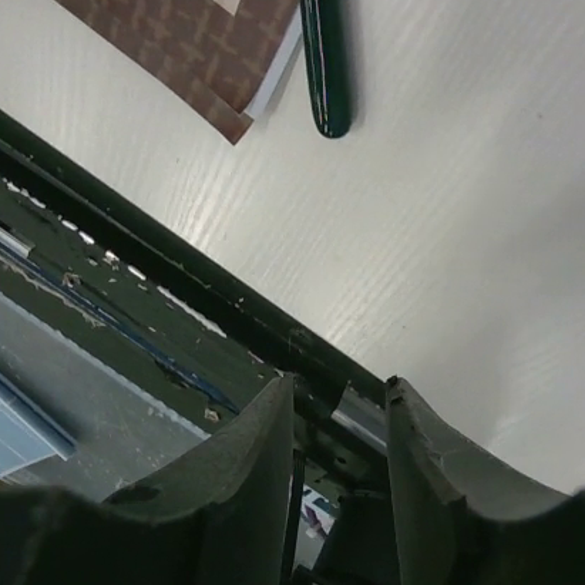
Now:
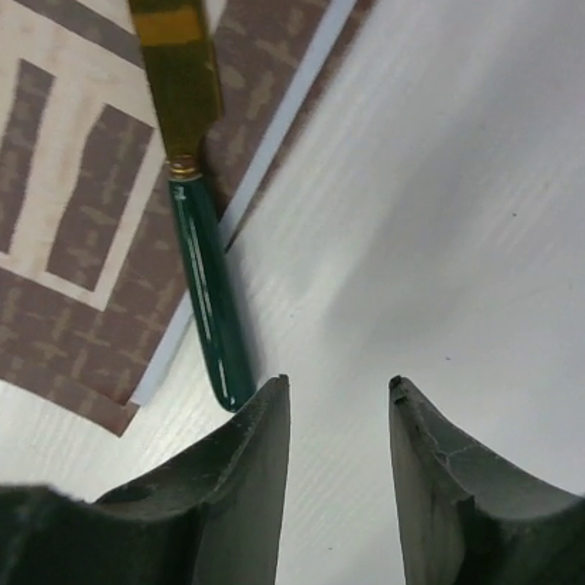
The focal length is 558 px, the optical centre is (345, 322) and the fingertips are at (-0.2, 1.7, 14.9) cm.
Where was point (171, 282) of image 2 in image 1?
out of view
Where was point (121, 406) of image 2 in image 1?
[238, 115]
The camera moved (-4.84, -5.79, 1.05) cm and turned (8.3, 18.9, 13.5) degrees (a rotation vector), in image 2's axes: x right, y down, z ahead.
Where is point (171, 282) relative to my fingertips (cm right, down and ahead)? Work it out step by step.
Same point in image 1: out of view, so can't triangulate
Depth: about 16.4 cm
Right of the camera = (x - centre x) * depth / focal length = (171 - 345) * 16.4 / 558 = -5.1 cm
Down from the camera = (y - centre y) * depth / focal length = (282 - 322) * 16.4 / 558 = -1.2 cm
From the fingertips = (right, down, depth) - fingertips = (-5.1, -1.2, 16.4) - (-0.2, 1.7, 14.9) = (-4.9, -2.9, 1.5) cm
Between the fingers? no
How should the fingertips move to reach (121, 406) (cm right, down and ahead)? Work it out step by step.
Same point in image 1: (238, 115)
Lens distortion: small
Corrected for the turn = (238, 115) rotated by (-8.3, -18.9, -13.5) degrees = (-6, 237)
Shift in y = 237 - 406 = -169 px
Pixels from centre = 237 - 322 = -85 px
Depth = (focal length * move down - pixels from centre * move ahead) / shift = (558 * (-5.79) - (-85) * 1.05) / (-169) = (-3230.82 - (-89.25)) / (-169) = -3141.57 / (-169) = 18.6 cm
Right of the camera = (x - centre x) * depth / focal length = (121 - 345) * 18.6 / 558 = -7.5 cm
Down from the camera = (y - centre y) * depth / focal length = (406 - 322) * 18.6 / 558 = 2.8 cm
From the fingertips = (right, down, depth) - fingertips = (-7.5, 2.8, 18.6) - (-0.2, 1.7, 14.9) = (-7.3, 1.1, 3.7) cm
Between the fingers? no
